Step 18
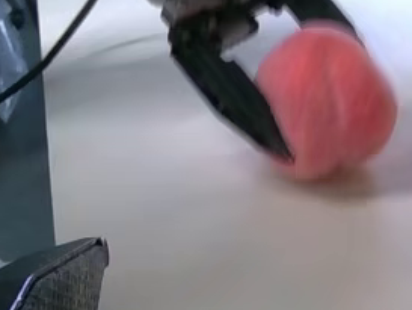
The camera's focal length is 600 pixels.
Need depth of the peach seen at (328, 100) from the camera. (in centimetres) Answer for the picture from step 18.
24.8
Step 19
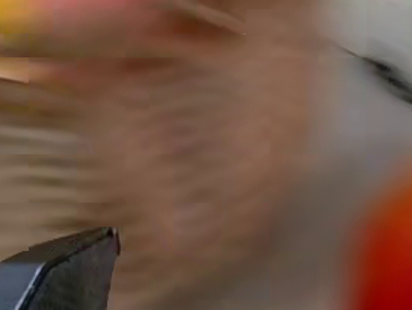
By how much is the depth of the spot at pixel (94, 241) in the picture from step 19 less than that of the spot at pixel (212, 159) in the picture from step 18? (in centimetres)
21.3
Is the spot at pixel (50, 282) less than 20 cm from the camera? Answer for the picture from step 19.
yes
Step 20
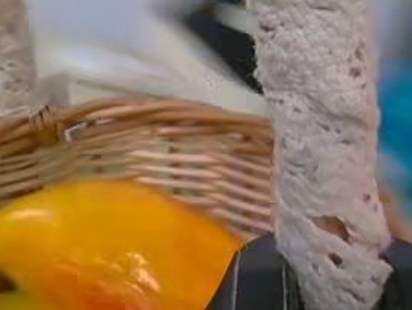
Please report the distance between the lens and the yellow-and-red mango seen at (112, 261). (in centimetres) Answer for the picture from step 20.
18.9
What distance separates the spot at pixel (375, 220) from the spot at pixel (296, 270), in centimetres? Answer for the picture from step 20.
1.2
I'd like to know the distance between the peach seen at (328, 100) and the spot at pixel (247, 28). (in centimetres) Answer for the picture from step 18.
7.1
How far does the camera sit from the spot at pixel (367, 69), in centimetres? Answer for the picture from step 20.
7.1
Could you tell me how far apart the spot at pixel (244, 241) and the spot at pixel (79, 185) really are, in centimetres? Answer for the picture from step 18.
10.0
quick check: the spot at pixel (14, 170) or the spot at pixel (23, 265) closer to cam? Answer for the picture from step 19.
spot at pixel (23, 265)
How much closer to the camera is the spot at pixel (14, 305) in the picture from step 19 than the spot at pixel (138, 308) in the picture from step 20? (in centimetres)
11.4
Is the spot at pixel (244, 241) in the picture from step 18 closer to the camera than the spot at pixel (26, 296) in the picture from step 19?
no
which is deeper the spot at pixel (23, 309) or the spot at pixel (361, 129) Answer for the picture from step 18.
spot at pixel (361, 129)
